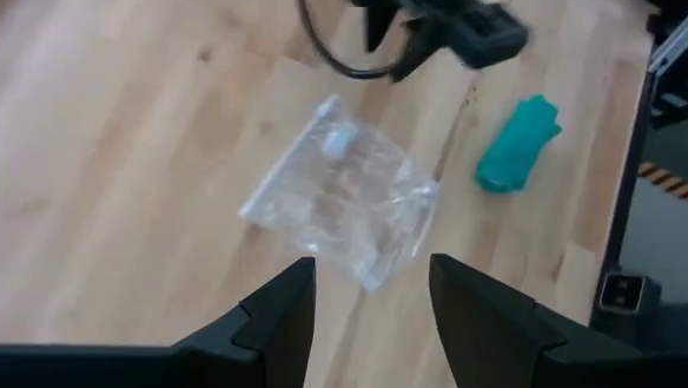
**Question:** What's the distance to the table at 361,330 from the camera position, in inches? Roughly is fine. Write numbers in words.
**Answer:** fifteen inches

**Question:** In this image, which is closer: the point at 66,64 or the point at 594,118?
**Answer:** the point at 66,64

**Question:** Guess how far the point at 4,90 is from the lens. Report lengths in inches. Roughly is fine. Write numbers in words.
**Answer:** fourteen inches

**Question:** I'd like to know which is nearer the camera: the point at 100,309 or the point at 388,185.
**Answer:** the point at 100,309

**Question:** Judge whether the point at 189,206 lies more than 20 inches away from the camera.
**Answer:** no

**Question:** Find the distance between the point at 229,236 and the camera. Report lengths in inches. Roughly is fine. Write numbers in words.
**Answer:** fifteen inches

